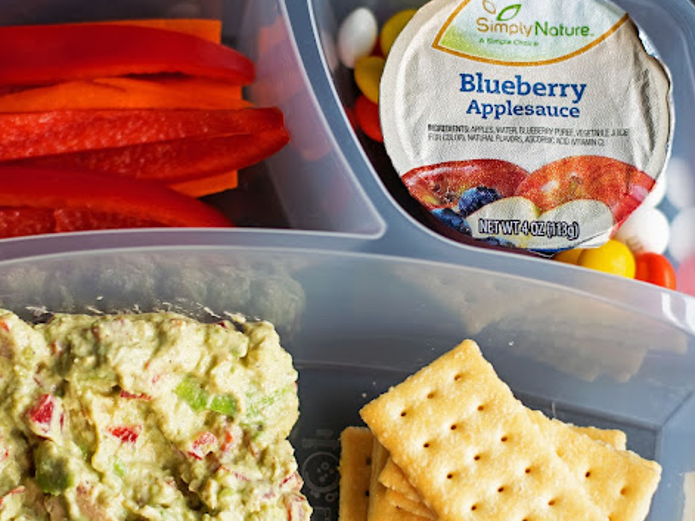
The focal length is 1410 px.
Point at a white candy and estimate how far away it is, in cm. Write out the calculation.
Position in the image: (356, 36)
Edge pixels: (346, 67), (368, 9)
Size in pixels = √((368 - 346)² + (67 - 9)²) = 62 px
Real size ≈ 1.8 cm
Distance from the camera = focal length × real size / size in pixels = 1410 × 1.8 / 62 = 40.9 cm
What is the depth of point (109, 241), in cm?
36.7
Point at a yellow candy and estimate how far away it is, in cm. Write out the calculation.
Position in the image: (610, 259)
Edge pixels: (580, 254), (635, 263)
Size in pixels = √((635 - 580)² + (263 - 254)²) = 56 px
Real size ≈ 1.5 cm
Distance from the camera = focal length × real size / size in pixels = 1410 × 1.5 / 56 = 37.8 cm
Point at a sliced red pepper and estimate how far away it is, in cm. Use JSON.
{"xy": [80, 56], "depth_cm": 38.9}
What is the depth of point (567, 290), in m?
0.372
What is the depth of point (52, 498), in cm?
34.7
